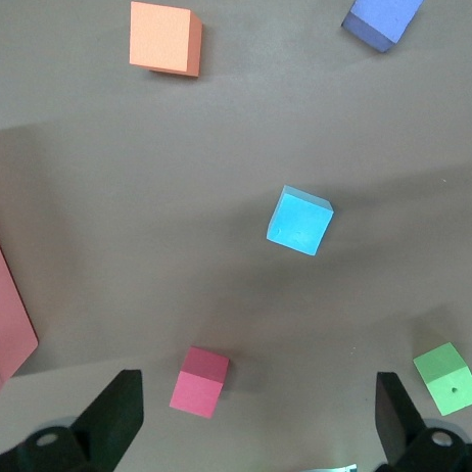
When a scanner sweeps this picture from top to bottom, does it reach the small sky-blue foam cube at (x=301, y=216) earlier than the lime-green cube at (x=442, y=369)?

yes

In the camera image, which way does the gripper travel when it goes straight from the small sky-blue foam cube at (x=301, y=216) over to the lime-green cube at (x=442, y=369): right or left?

right

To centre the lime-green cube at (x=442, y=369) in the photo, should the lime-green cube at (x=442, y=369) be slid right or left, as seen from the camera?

left

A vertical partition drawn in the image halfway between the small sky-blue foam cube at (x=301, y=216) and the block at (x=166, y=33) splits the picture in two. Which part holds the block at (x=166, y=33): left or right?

left

